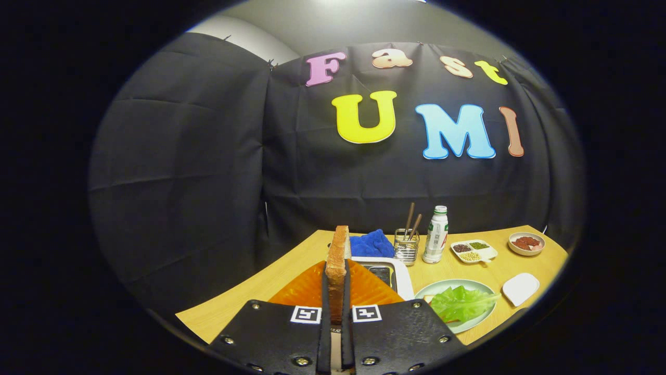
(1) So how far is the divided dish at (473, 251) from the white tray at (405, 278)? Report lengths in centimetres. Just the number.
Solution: 43.2
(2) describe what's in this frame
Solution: A gripper holds a slice of bread over a wooden table set with a bottle, a plate of lettuce and small dishes, in front of a black curtain with colorful letters.
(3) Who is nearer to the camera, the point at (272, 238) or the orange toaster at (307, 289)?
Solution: orange toaster at (307, 289)
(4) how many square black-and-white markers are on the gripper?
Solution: two
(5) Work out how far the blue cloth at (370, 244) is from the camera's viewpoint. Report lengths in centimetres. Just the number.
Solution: 48.8
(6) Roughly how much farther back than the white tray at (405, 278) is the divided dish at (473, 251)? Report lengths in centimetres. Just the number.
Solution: 21.7
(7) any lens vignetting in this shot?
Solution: yes, black around a round fisheye view
